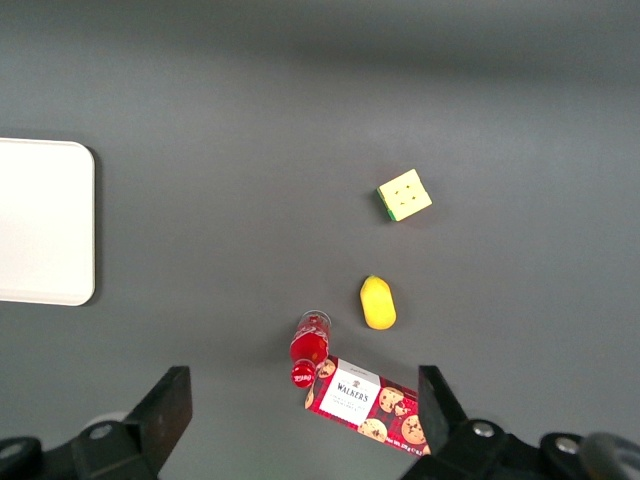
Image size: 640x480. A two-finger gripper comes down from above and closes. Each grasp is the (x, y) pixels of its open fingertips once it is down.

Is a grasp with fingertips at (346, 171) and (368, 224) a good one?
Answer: No

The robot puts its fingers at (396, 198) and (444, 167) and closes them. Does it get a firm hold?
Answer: No

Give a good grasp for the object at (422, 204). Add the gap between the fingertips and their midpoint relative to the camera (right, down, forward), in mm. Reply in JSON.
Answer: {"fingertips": [[377, 210], [424, 179]], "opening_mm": 83, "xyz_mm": [115, -69, 582]}

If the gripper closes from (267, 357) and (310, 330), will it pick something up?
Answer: No

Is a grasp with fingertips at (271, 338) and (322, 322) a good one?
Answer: No

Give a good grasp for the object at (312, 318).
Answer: [[276, 367], [331, 355]]

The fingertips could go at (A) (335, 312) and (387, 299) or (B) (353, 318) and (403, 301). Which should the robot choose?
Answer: B

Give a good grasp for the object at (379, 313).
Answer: [[356, 305], [396, 296]]

